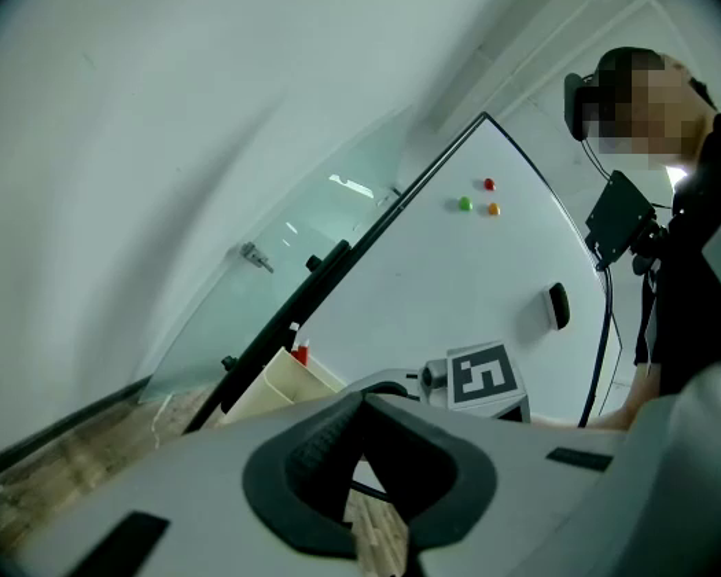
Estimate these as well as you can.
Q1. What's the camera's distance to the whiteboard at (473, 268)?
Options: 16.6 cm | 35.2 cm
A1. 35.2 cm

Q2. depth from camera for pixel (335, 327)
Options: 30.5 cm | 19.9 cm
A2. 30.5 cm

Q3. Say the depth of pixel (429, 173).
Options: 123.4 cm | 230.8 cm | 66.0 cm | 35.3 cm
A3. 35.3 cm

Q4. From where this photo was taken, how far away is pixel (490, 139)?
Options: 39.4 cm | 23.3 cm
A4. 39.4 cm

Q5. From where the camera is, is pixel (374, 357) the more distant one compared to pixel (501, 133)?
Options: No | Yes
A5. No

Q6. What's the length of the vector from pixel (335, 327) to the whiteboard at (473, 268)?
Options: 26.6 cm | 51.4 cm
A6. 26.6 cm

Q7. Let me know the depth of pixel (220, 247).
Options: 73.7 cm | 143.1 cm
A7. 73.7 cm

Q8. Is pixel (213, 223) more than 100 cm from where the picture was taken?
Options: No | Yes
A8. No

